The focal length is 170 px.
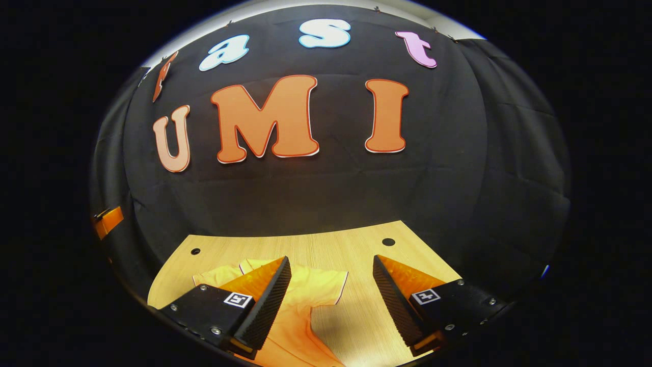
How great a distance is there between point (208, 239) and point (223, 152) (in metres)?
0.49

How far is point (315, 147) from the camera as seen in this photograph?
1.672ft

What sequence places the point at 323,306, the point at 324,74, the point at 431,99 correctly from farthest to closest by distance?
the point at 431,99, the point at 324,74, the point at 323,306

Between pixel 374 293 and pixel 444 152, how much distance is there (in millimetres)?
661

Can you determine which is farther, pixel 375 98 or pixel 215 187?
pixel 215 187

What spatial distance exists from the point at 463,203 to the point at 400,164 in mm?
482

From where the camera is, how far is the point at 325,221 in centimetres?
65.3

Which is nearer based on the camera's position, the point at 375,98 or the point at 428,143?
the point at 375,98

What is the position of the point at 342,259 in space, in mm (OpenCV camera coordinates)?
(52, 274, 501)

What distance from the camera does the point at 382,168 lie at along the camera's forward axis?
1.881 feet

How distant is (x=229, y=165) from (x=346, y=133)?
42.0cm

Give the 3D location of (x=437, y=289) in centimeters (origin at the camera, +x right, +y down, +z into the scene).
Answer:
(6.6, 6.9, 6.2)

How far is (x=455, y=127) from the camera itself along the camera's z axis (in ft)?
1.69

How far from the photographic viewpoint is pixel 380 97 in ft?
1.50

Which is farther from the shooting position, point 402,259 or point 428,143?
point 428,143

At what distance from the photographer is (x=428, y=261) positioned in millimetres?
418

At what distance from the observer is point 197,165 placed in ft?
1.57

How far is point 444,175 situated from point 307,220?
64.2cm

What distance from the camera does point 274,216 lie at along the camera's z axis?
0.62m

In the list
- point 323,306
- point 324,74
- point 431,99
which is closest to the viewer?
point 323,306

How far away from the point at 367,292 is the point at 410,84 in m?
0.79

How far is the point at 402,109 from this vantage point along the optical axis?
18.95 inches

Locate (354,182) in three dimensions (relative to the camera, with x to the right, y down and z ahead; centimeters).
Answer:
(9.9, -2.3, 58.5)
